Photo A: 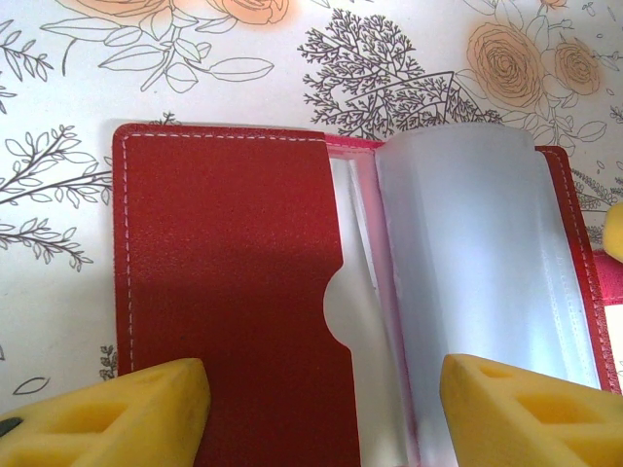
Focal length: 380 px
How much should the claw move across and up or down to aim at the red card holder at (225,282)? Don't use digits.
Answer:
Left: twenty-five millimetres, up: eighteen millimetres
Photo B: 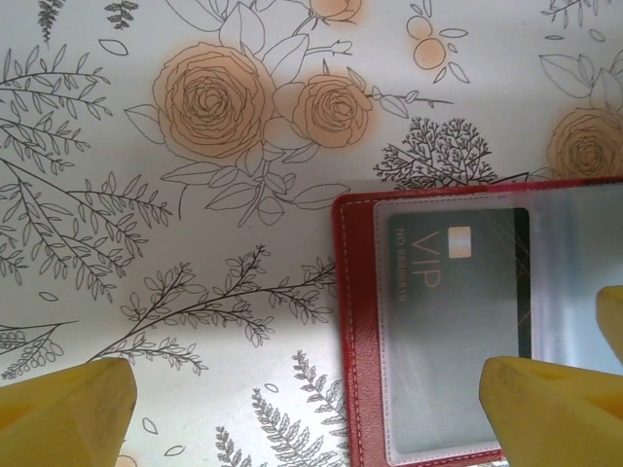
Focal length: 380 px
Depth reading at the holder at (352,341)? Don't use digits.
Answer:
One hundred thirty-four millimetres
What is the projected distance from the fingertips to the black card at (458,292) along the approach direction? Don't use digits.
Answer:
Forty-five millimetres
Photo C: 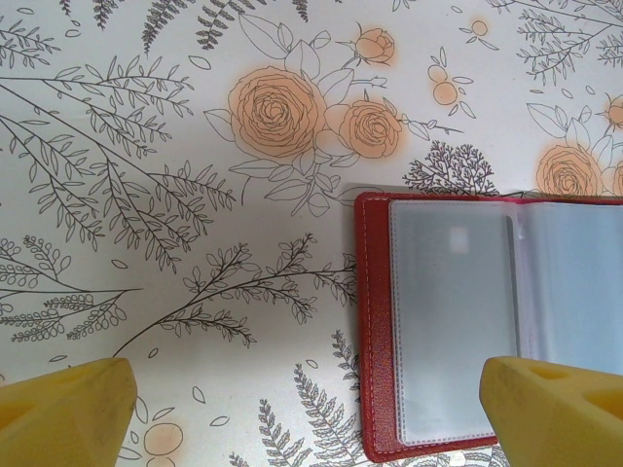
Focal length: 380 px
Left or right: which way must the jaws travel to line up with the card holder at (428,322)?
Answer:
Right
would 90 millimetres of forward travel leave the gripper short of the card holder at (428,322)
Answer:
No
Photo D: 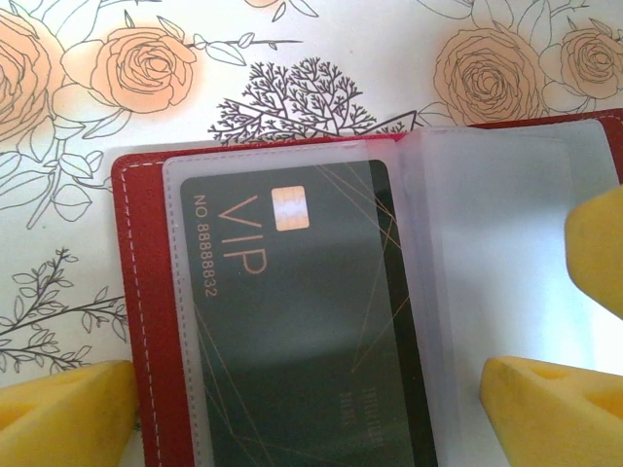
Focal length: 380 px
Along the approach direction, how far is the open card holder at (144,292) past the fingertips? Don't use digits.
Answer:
Six millimetres
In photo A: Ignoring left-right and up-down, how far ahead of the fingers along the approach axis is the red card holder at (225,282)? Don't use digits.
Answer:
Thirteen millimetres
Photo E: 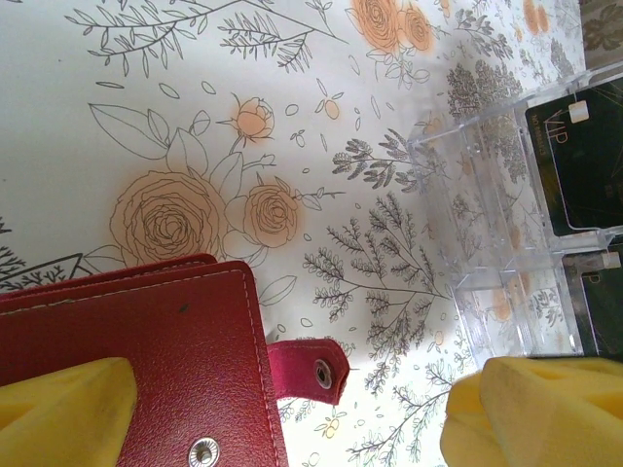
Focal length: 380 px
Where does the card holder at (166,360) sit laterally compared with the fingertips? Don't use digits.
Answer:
Left: forty-two millimetres
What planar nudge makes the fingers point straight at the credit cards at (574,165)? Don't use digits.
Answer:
Right: one hundred fifty-four millimetres, up: ten millimetres
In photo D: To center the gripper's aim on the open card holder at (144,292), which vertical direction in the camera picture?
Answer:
Up
